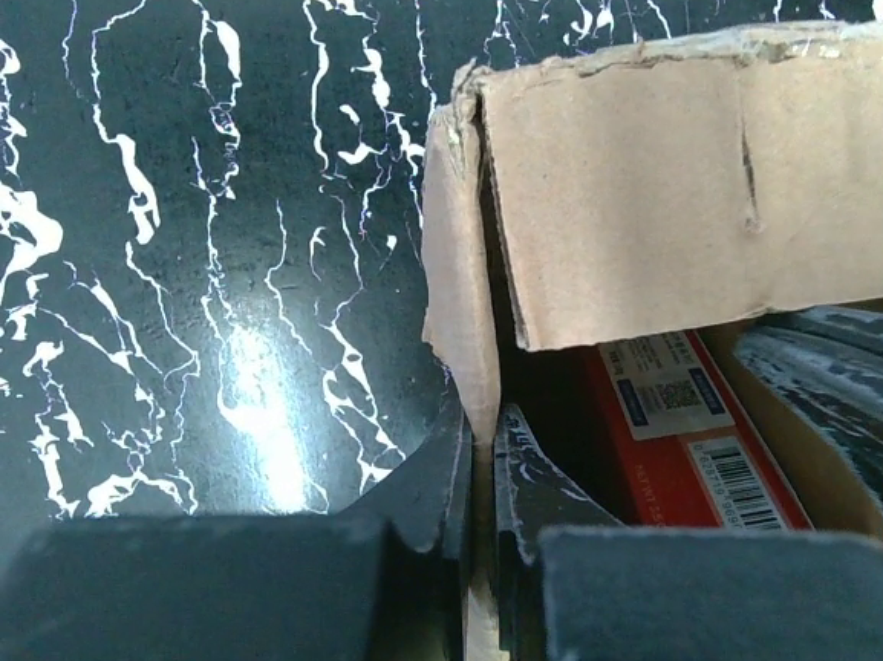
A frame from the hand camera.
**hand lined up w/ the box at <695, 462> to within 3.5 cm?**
no

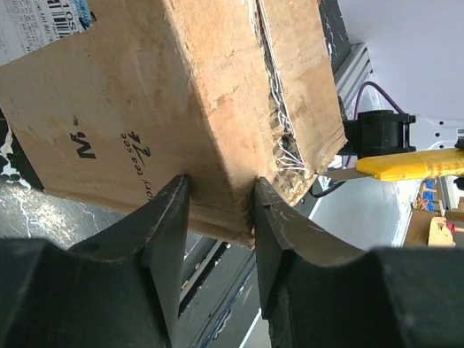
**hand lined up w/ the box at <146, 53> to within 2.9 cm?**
no

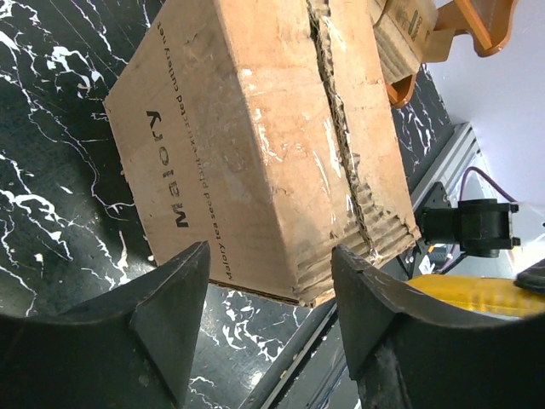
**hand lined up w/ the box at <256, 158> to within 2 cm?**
no

